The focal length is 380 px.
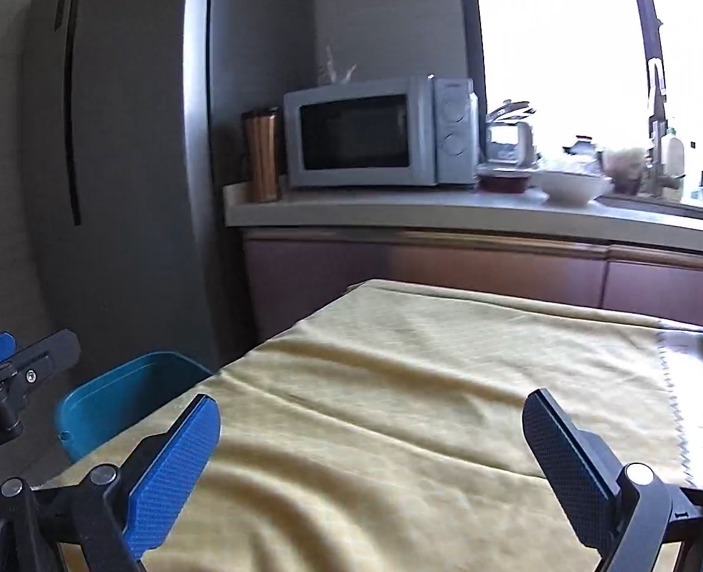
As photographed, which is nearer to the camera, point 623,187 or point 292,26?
point 623,187

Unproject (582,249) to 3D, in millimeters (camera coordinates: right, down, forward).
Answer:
(392, -64, 549)

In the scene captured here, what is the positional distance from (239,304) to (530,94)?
1.11 m

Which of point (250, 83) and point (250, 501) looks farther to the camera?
point (250, 83)

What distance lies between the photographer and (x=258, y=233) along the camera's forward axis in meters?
0.76

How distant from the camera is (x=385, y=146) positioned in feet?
2.58

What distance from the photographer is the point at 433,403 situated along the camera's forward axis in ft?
0.87

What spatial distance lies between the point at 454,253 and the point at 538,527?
0.52 meters

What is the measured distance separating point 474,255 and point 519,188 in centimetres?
27.7

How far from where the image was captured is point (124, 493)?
62 mm

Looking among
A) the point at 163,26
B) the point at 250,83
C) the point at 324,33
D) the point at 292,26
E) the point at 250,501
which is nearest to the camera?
the point at 250,501

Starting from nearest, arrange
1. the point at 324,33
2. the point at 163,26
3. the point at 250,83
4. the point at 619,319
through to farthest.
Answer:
the point at 619,319 < the point at 163,26 < the point at 250,83 < the point at 324,33

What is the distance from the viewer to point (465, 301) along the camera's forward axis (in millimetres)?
420

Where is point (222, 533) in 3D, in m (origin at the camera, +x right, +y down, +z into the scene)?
(-0.073, 0.135, 0.165)

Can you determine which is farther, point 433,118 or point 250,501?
point 433,118

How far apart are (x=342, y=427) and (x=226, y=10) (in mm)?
881

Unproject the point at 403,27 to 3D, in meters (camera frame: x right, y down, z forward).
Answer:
(0.157, -0.830, 0.989)

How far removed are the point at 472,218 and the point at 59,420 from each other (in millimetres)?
666

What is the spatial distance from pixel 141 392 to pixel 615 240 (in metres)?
0.78

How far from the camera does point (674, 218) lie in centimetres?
51.8

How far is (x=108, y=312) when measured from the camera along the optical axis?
2.985 ft

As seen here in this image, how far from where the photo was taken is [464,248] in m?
0.62

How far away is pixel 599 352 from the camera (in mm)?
300
